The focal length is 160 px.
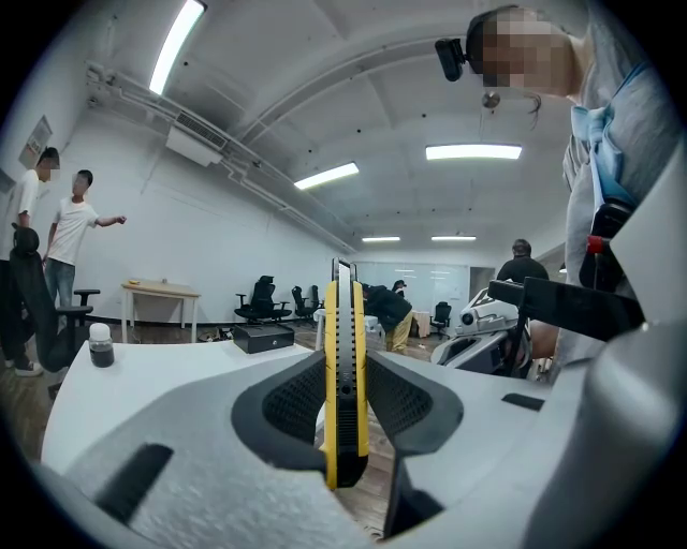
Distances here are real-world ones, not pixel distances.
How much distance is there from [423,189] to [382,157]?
1.265 meters

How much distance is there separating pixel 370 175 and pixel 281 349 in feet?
11.281

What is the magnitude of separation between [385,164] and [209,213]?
3350 millimetres

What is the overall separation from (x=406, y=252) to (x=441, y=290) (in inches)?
62.24

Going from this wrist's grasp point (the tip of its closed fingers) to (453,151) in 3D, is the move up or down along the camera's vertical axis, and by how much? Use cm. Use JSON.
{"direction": "up", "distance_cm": 144.8}

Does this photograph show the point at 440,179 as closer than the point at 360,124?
No

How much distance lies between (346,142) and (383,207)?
214.8 centimetres

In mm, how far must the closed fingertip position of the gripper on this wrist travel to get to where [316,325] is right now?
4184

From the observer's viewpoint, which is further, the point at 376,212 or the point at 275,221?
the point at 376,212

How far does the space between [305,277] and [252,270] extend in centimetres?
156.5

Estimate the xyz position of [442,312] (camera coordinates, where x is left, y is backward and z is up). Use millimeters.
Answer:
(-2796, -4030, -1064)

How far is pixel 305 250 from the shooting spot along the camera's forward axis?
4.451 meters

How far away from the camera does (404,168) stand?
2.682 meters

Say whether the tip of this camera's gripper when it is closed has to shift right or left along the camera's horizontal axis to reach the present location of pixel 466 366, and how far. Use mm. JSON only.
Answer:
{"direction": "right", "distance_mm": 113}

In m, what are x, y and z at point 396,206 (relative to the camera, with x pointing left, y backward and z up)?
(-1.436, -3.969, 1.790)

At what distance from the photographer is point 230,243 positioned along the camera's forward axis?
2.737 m

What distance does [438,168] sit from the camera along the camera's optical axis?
248.0cm

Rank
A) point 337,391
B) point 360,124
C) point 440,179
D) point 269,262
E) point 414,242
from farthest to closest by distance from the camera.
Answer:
1. point 414,242
2. point 269,262
3. point 440,179
4. point 360,124
5. point 337,391

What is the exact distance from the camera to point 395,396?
0.065 m

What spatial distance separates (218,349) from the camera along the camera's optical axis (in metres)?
0.519

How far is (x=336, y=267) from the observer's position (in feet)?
0.419

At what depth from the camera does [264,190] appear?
2.636 m

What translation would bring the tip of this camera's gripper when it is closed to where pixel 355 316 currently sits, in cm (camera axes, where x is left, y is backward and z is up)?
(-0.1, 0.2, 2.4)

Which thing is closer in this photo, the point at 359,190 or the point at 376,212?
the point at 359,190

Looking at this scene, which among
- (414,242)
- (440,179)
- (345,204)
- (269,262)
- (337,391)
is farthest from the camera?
(414,242)

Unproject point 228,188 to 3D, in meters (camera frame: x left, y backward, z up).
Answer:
(2.191, -2.543, 1.667)

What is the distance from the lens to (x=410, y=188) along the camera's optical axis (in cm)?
319.2
